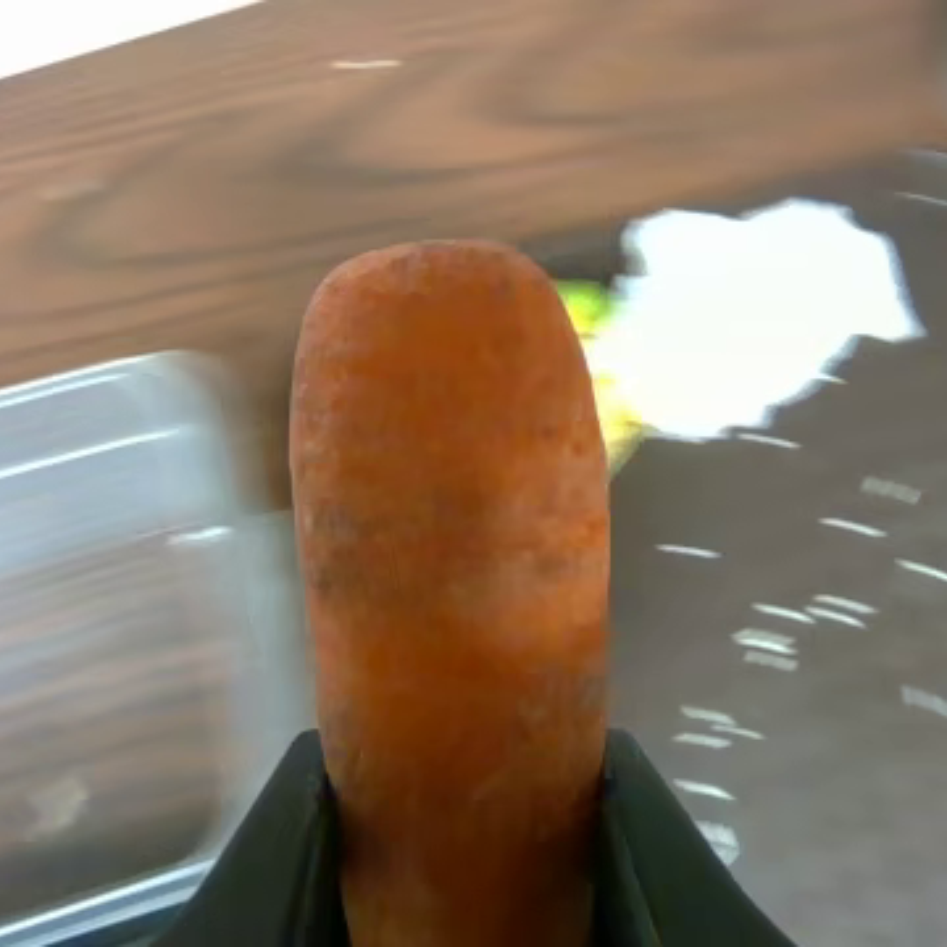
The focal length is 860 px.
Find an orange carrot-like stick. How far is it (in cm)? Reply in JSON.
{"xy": [448, 435], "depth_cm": 6.9}
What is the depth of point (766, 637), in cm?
28.3
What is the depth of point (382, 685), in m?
0.071
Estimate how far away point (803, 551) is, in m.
0.292
